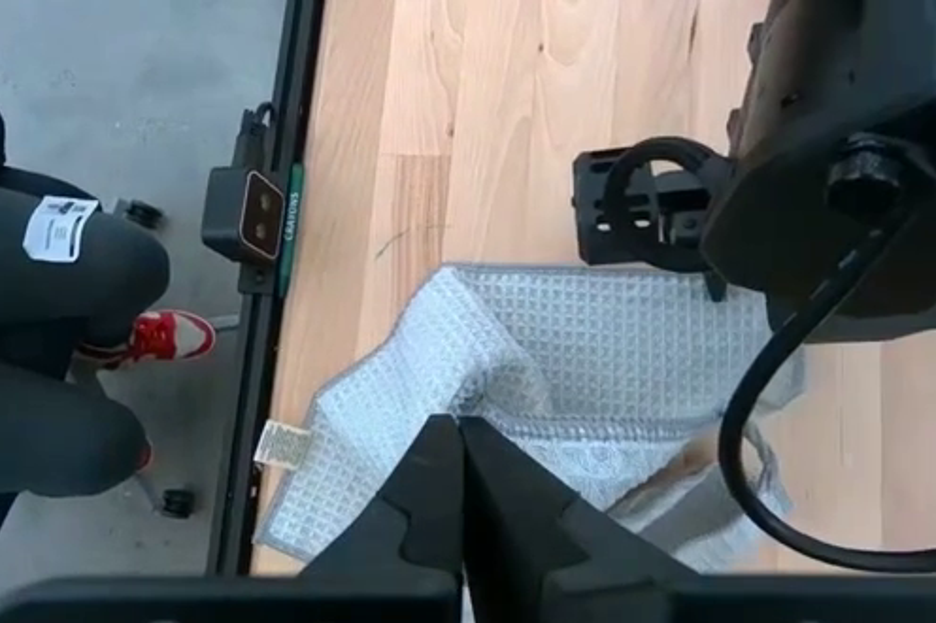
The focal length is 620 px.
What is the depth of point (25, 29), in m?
1.511
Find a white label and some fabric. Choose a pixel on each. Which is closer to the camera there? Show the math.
White label: at (61, 216), depth ~ 78.4 cm
Fabric: at (597, 357), depth ~ 33.2 cm
Comparison: 33.2 < 78.4
Closer: fabric
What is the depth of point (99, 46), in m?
1.461
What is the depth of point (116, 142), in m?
1.406
